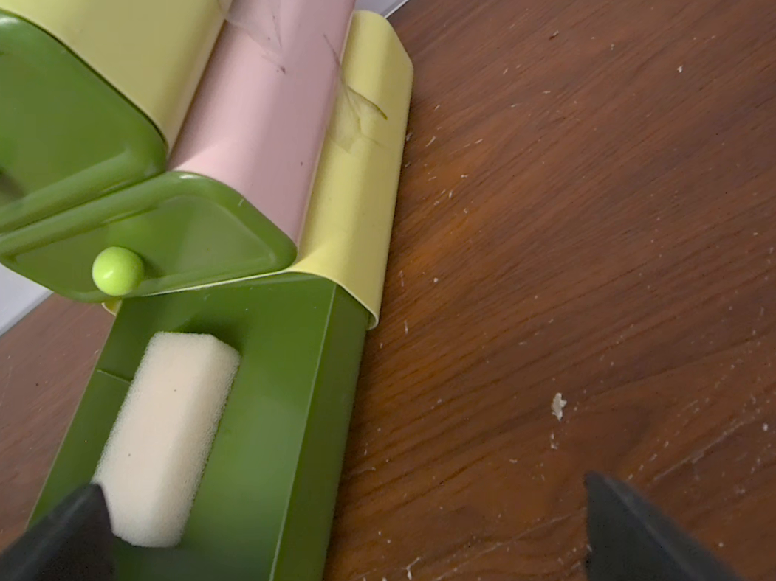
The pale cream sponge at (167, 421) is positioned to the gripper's left.
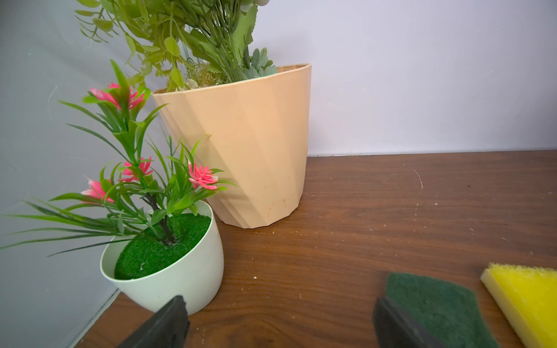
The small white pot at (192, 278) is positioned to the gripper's left.
